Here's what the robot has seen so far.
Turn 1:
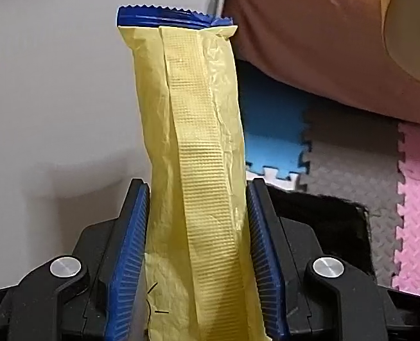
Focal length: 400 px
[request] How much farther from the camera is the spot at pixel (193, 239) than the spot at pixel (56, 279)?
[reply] ~31 millimeters
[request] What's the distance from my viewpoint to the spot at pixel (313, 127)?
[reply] ~1056 millimeters
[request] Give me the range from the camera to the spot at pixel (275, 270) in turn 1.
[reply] ~84 millimeters
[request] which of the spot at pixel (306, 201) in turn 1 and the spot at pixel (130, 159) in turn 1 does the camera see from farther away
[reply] the spot at pixel (306, 201) in turn 1
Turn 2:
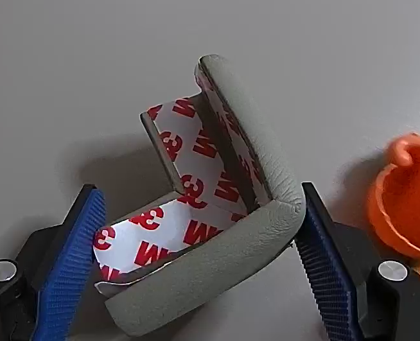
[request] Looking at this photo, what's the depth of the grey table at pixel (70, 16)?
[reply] ~176 millimeters
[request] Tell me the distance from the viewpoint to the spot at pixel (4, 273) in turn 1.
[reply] ~162 millimeters
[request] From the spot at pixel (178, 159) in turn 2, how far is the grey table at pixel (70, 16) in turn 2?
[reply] ~108 millimeters
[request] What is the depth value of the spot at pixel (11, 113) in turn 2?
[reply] ~156 millimeters
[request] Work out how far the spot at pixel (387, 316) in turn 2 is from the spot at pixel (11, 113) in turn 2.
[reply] ~158 millimeters
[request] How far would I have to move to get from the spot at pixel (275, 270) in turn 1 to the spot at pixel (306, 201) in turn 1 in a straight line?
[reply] ~706 millimeters
